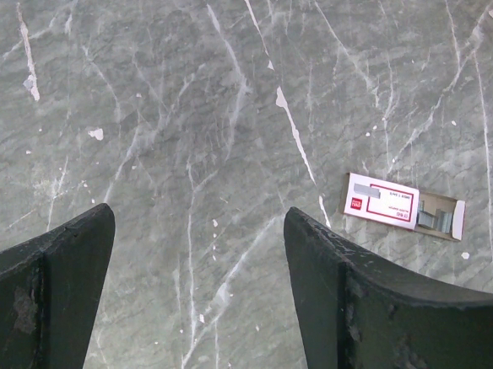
- 0.04 m forward along the gripper axis — would that still leave it short of the box @ (386, 202)? True or false?
- True.
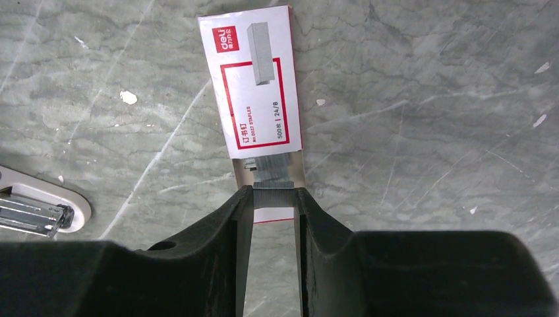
- 0.07 m forward along the gripper axis — would that still leave it short of the red-and-white cardboard box @ (247, 35)? True or false?
- False.
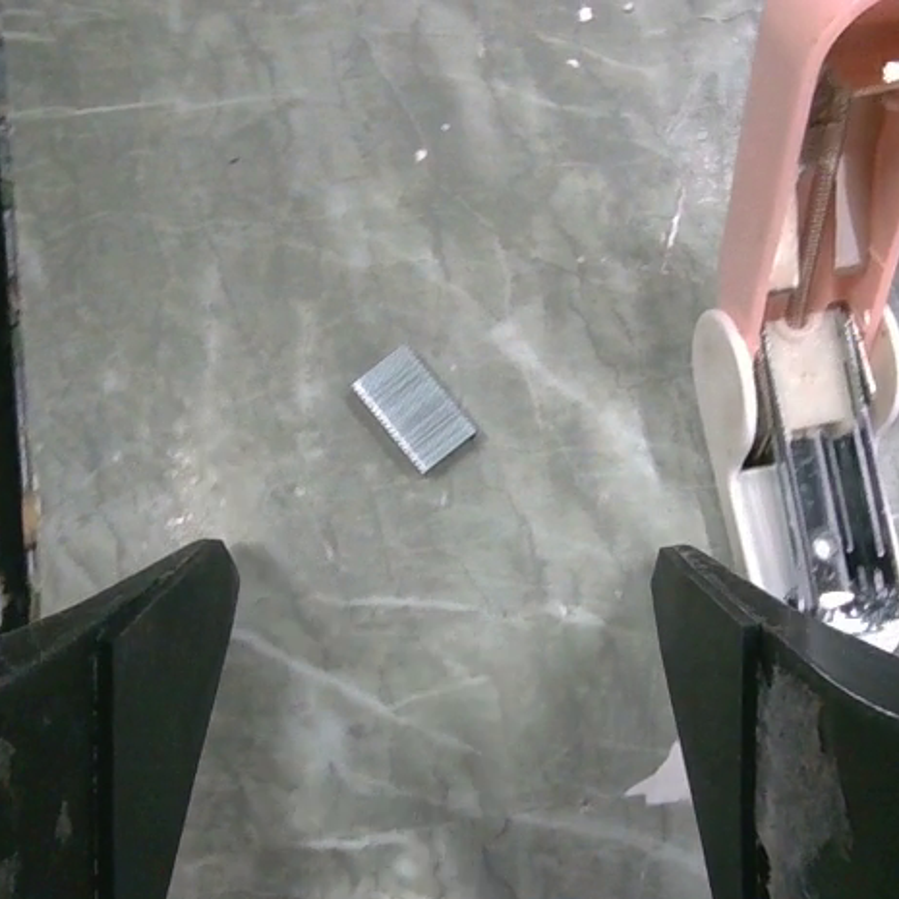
- 0.05 m forward along the gripper axis — would that still leave it short of the salmon-pink stapler @ (865, 62)? True or false?
- False.
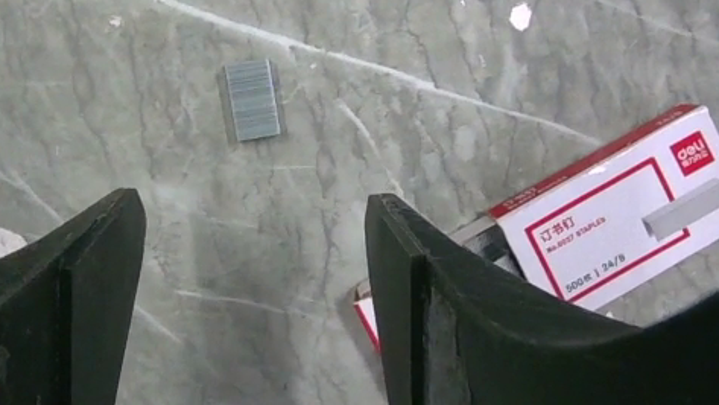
- 0.038 m forward along the gripper axis — would that still leave it short of the red-and-white cardboard box @ (648, 200)? True or false?
- False.
